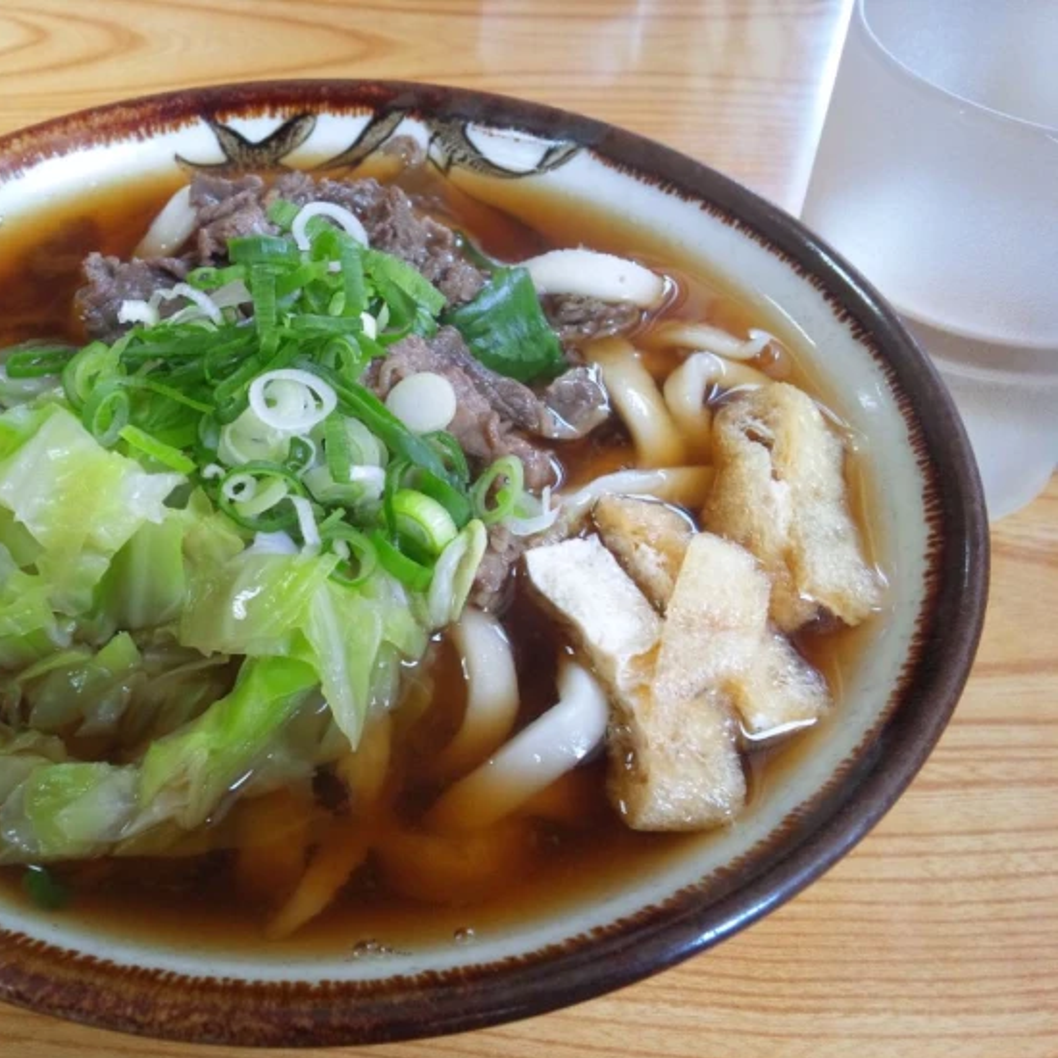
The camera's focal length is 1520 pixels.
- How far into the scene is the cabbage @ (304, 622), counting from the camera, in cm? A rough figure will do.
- 21 centimeters
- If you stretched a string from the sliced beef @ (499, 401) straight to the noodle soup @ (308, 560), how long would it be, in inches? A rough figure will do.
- 2 inches
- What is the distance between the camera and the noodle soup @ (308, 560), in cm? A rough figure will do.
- 22 centimeters
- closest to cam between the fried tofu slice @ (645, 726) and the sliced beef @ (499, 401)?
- the fried tofu slice
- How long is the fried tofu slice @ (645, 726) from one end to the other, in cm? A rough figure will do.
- 5 centimeters
